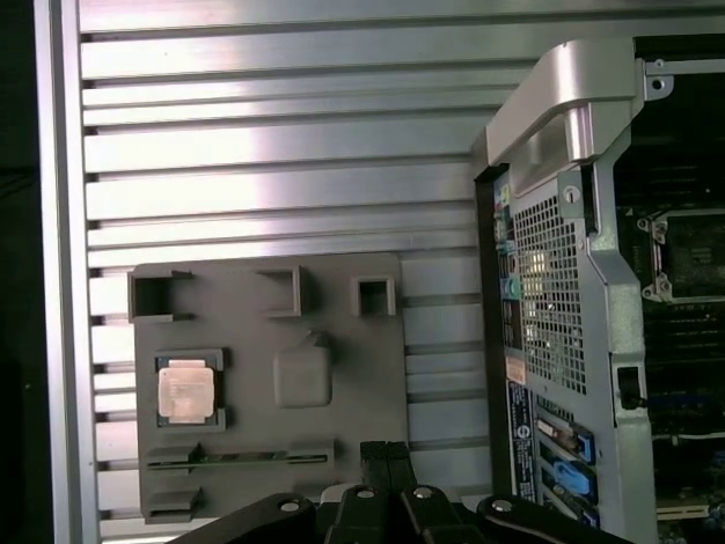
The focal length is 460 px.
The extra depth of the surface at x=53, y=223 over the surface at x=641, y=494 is 165 millimetres.
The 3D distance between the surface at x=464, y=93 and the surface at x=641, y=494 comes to 317 millimetres.
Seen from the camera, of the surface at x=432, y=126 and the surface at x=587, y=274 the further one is the surface at x=432, y=126.
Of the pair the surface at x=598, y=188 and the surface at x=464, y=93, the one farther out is the surface at x=464, y=93.
